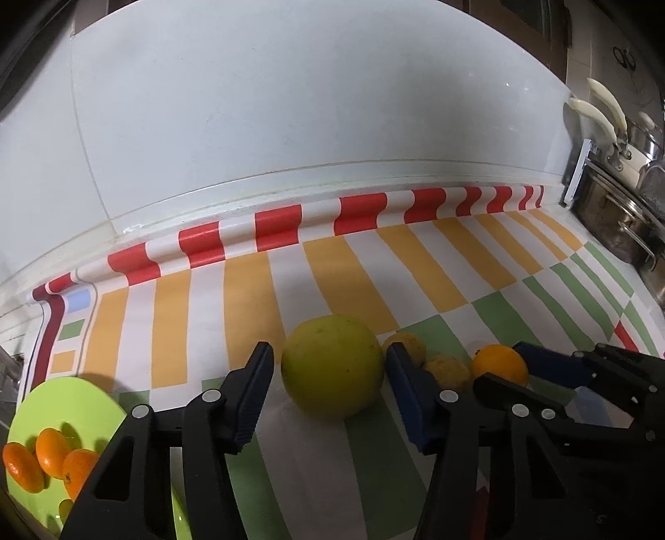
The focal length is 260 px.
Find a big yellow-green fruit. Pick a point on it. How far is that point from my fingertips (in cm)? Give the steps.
Where the fingertips would meet: at (329, 348), depth: about 13.1 cm
Big yellow-green fruit: at (331, 357), depth: about 9.9 cm
Forward = object depth - fingertip depth = 9.9 - 13.1 = -3.2 cm
Right of the fingertips: about 0.1 cm
Down from the fingertips: about -0.5 cm
Distance = sqrt(forward^2 + right^2 + down^2) = sqrt((-3.2)^2 + 0.1^2 + (-0.5)^2) = 3.2 cm
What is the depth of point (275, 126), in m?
0.169
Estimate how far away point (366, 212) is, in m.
0.222
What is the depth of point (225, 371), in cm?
13.7
